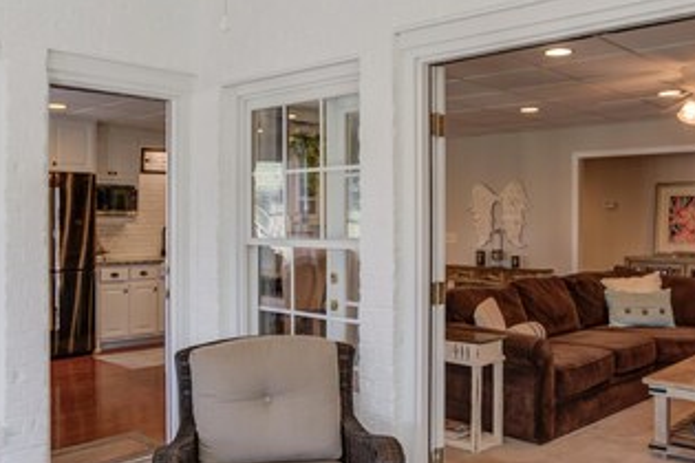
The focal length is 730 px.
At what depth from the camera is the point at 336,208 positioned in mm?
3597

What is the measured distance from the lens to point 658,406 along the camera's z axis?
4.44 m

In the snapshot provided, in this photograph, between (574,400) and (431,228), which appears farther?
(574,400)

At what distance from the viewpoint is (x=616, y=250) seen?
976 cm

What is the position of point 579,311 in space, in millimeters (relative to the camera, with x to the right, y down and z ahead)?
(1972, 690, 6304)

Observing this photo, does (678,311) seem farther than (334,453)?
Yes

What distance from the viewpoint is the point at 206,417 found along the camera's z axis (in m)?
2.71

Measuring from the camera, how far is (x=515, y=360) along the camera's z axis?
4.63 m

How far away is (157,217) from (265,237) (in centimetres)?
470

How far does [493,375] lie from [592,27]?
249 cm

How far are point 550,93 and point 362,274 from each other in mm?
3557

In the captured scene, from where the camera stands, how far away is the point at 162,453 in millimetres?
2406

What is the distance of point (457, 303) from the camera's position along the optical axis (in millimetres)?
5235

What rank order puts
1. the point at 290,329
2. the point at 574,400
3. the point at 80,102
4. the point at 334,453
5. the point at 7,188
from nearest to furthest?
the point at 334,453
the point at 7,188
the point at 290,329
the point at 574,400
the point at 80,102

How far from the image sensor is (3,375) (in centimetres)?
327

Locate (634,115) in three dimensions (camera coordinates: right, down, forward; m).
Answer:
(2.85, -1.15, 7.38)

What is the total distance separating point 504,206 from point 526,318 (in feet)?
10.9

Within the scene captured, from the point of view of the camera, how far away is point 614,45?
451cm

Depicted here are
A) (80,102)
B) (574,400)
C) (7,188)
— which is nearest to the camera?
(7,188)

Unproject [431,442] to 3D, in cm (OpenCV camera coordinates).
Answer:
(37, 93, 323)

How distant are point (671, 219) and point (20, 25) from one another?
343 inches

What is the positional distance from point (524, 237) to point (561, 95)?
270 cm

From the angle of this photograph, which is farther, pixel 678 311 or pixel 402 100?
pixel 678 311
